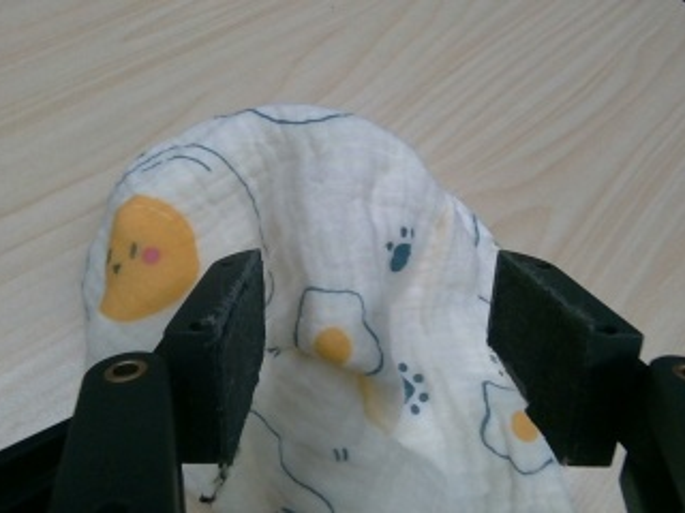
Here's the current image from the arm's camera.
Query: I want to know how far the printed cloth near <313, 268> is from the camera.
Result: about 11.9 cm
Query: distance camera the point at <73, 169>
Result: about 18.0 cm
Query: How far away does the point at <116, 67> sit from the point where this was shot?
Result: about 20.6 cm
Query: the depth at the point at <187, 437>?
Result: about 7.0 cm
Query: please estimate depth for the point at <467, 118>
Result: about 23.1 cm
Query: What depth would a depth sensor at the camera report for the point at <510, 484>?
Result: about 13.8 cm
